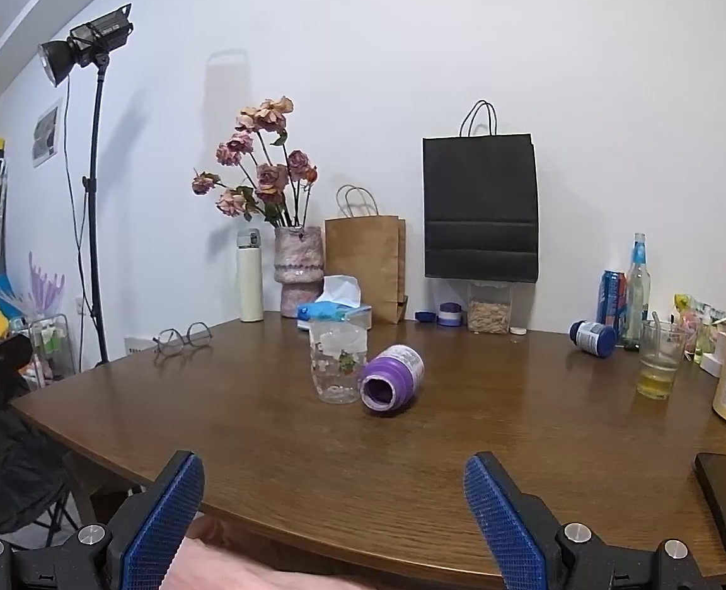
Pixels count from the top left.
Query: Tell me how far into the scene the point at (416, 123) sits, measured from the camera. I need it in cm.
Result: 93.6 centimetres
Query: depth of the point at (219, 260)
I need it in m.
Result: 1.202 metres
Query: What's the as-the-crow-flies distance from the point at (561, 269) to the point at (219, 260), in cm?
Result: 101.1 centimetres
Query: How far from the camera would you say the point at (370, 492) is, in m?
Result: 0.282 metres
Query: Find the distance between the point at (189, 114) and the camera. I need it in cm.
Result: 117.4 centimetres
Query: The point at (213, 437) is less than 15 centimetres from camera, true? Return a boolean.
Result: false
